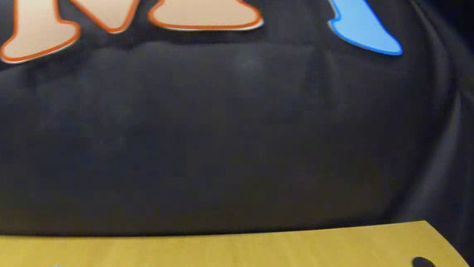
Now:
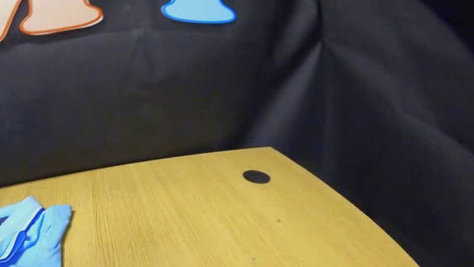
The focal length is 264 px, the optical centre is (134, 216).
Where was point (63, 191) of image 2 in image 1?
[192, 264]
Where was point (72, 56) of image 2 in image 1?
[227, 68]
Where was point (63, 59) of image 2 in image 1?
[214, 70]
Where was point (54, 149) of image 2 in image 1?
[188, 198]
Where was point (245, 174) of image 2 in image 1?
[414, 261]
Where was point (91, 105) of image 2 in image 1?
[249, 143]
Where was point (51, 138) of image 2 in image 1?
[188, 183]
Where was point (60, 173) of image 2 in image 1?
[190, 230]
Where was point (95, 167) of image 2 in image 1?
[238, 229]
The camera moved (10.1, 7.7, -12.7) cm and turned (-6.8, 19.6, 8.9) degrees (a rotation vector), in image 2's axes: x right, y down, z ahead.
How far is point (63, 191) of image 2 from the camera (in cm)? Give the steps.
Match in image 1: (192, 264)
Lens distortion: too large to triangulate
Estimated depth ≈ 48.6 cm
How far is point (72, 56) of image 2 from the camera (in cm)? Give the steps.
Match in image 1: (227, 68)
Lens distortion: too large to triangulate
Estimated depth ≈ 38.7 cm
